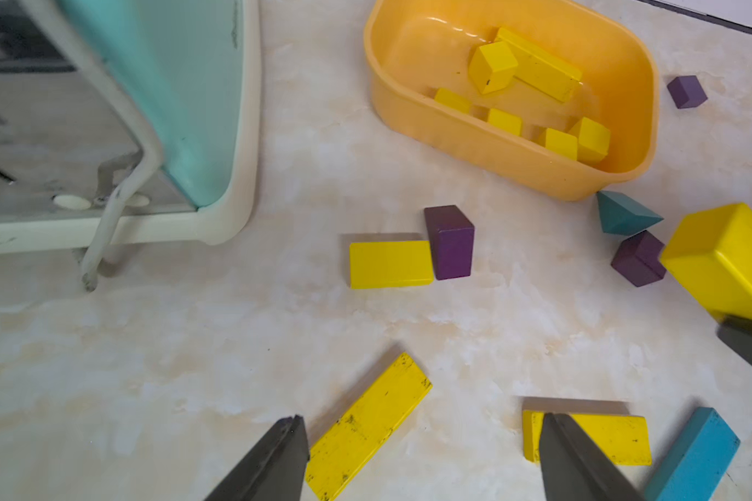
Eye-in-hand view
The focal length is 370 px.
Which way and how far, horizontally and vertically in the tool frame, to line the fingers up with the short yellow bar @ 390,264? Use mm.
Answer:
22 to the left, 53 down
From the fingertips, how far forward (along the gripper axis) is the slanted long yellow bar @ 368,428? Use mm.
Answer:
91
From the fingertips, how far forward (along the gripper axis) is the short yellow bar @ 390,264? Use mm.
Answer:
166
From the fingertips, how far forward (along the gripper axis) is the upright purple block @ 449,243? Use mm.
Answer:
179
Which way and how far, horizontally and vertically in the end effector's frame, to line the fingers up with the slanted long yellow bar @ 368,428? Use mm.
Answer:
32 to the left, 119 down
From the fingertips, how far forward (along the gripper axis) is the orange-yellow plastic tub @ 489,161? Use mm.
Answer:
234
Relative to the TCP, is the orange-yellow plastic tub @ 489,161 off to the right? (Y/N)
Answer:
Y
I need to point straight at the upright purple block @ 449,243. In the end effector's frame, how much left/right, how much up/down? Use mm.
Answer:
22 to the right, 44 down
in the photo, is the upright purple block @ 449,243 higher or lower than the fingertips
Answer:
higher
